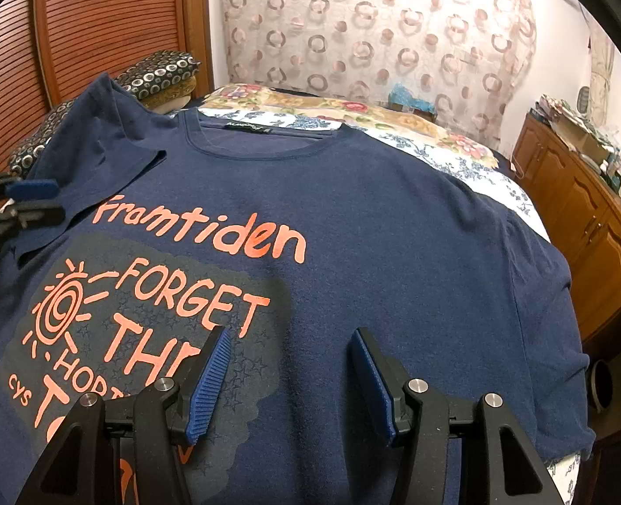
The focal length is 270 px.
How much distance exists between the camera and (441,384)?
107 mm

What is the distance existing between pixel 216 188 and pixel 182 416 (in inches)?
6.88

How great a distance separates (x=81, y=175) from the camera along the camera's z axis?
204 millimetres

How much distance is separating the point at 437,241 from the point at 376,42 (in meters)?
2.01

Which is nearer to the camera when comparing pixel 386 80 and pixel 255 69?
pixel 386 80

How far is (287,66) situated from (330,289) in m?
2.21

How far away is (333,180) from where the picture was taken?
207 millimetres

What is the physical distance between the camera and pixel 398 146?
0.988ft

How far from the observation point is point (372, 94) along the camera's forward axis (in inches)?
69.02

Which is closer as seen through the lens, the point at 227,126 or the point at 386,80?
the point at 227,126

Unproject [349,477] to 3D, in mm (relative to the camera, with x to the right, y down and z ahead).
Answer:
(18, 90, 80)

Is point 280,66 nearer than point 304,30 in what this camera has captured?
No

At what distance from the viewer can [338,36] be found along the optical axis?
1490 mm

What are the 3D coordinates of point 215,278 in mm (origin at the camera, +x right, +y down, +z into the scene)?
(-54, 15, 146)

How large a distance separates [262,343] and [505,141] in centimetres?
228.1

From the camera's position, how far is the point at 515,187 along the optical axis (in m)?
0.28

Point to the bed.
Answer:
[451,148]

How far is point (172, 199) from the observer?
19.2 centimetres
